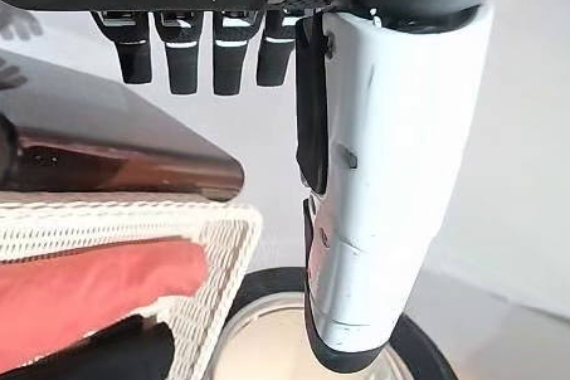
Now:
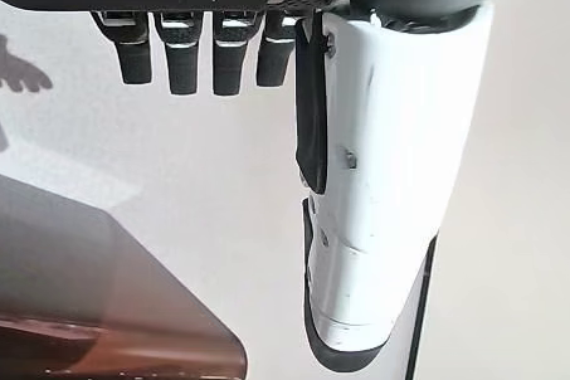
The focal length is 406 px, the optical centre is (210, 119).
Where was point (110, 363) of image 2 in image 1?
[133, 174]
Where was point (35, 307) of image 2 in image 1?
[67, 136]
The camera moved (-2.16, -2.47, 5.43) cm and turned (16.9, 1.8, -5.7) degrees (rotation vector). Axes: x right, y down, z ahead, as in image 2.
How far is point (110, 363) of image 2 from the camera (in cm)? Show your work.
Same point in image 1: (133, 174)
Lens distortion: small
With the camera's turn undone = (133, 174) rotated by (-16.9, -1.8, 5.7) degrees = (100, 296)
Disparity in y = 296 - 363 = -67 px
Pixels from centre = 296 - 119 = 177 px
Depth = (focal length × move down - pixels from centre × move ahead) / disparity = (406 × (-2.47) - 177 × 5.43) / (-67) = (-1002.82 - 961.11) / (-67) = -1963.93 / (-67) = 29.3 cm
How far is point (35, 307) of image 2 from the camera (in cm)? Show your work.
Same point in image 1: (67, 136)
Lens distortion: small
With the camera's turn undone = (67, 136) rotated by (-16.9, -1.8, 5.7) degrees = (37, 246)
Disparity in y = 246 - 307 = -61 px
Pixels from centre = 246 - 119 = 127 px
Depth = (focal length × move down - pixels from centre × move ahead) / disparity = (406 × (-2.47) - 127 × 5.43) / (-61) = (-1002.82 - 689.61) / (-61) = -1692.43 / (-61) = 27.7 cm
